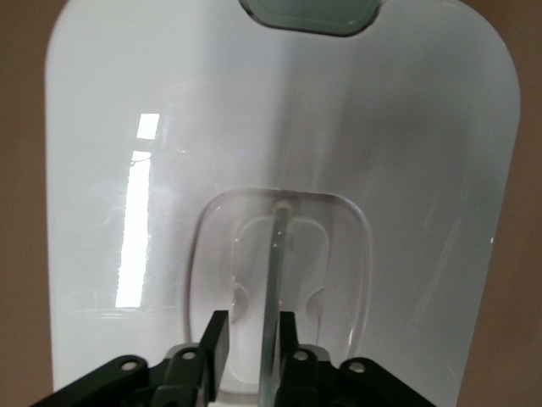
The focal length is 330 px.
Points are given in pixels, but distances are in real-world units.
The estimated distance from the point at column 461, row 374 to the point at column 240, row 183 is 19.9 cm.
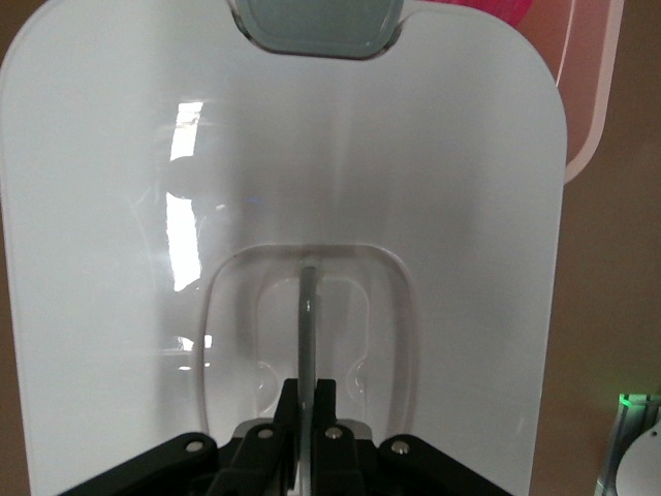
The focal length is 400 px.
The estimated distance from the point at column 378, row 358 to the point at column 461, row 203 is 8.8 cm.
